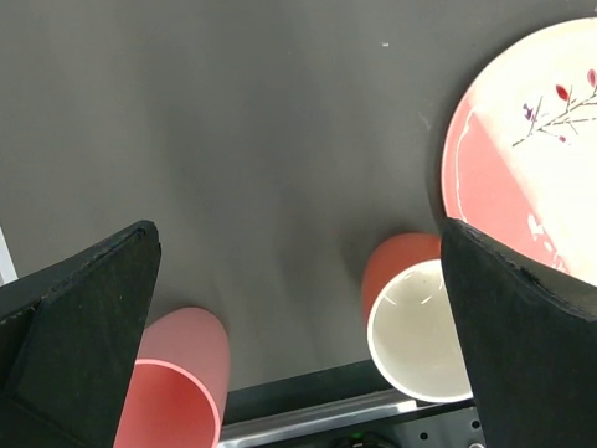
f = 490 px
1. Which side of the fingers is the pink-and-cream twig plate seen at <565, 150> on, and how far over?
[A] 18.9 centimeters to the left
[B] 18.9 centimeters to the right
[B] 18.9 centimeters to the right
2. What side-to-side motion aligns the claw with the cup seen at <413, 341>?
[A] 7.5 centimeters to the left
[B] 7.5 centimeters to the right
[B] 7.5 centimeters to the right
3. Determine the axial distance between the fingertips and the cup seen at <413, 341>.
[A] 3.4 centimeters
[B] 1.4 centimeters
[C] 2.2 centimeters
[A] 3.4 centimeters
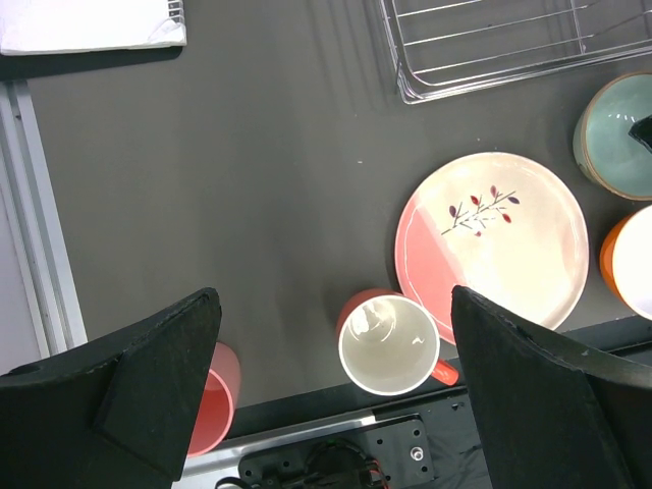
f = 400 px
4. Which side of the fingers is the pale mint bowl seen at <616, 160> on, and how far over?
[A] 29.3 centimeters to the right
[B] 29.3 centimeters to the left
[A] 29.3 centimeters to the right
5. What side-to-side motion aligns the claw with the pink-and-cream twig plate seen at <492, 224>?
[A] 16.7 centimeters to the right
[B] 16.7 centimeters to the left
[A] 16.7 centimeters to the right
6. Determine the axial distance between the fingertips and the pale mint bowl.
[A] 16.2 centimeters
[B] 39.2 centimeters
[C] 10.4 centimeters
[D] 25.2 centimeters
[D] 25.2 centimeters
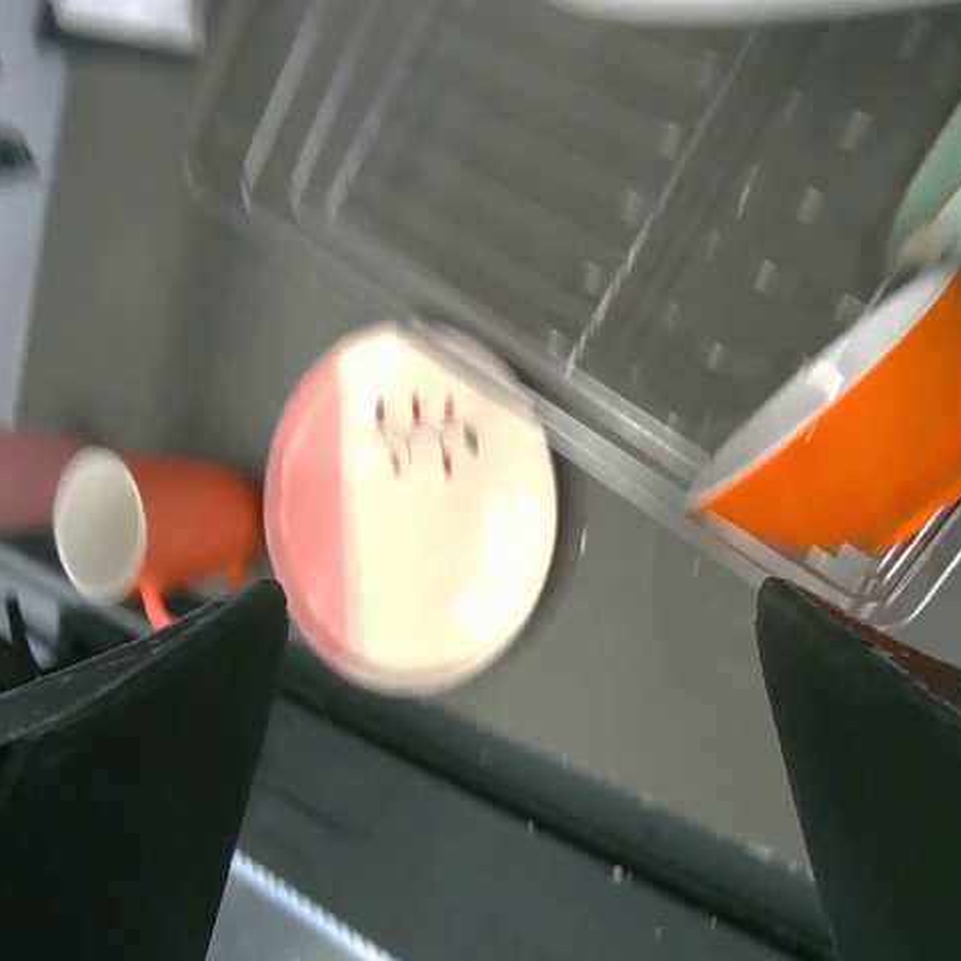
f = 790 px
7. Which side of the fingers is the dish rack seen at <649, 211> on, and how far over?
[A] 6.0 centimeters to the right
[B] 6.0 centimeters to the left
[A] 6.0 centimeters to the right
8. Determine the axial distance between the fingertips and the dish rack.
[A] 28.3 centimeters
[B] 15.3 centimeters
[A] 28.3 centimeters
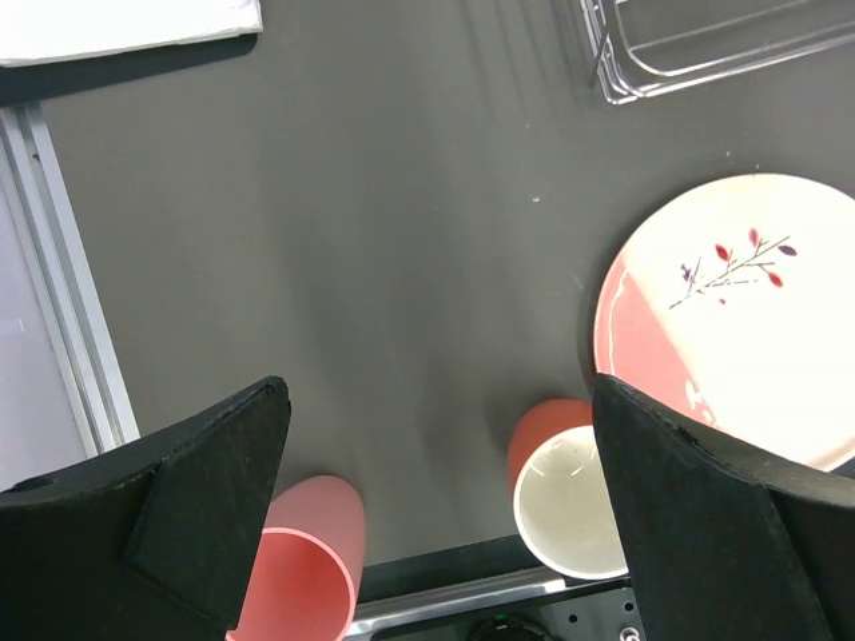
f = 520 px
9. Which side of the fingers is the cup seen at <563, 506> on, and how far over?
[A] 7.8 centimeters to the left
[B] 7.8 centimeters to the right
[B] 7.8 centimeters to the right
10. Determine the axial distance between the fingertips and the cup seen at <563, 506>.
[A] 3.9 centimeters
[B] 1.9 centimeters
[A] 3.9 centimeters
